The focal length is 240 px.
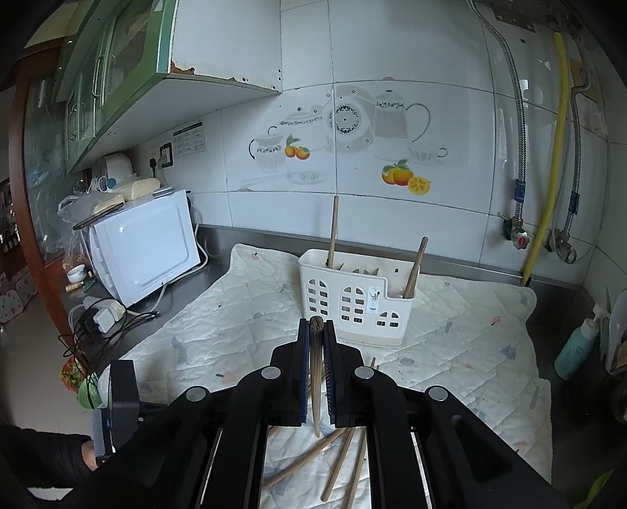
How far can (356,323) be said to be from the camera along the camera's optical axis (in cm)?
39.5

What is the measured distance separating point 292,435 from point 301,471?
5.6 centimetres

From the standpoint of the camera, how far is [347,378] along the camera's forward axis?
78 millimetres

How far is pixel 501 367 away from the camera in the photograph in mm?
303

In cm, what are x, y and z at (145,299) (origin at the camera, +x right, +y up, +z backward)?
(-47.0, -9.2, -55.5)

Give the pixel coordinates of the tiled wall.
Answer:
(392, 58)

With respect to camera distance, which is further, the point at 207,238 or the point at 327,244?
the point at 207,238

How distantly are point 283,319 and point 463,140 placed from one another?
503 mm

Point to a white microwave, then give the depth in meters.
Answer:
[144, 243], 0.522 meters

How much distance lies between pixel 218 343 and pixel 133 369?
232mm

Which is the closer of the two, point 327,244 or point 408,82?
point 408,82

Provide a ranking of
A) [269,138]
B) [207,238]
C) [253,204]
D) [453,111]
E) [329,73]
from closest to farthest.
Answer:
[453,111], [329,73], [269,138], [253,204], [207,238]

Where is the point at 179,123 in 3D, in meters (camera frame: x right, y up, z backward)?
(-0.419, 0.452, -0.576)

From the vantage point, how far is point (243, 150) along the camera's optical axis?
1.824ft

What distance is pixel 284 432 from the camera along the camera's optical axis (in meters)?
0.263

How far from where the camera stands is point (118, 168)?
26.20 inches

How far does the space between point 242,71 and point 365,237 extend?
43.6 cm

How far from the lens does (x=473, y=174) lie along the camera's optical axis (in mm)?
360

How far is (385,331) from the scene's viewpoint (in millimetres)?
384
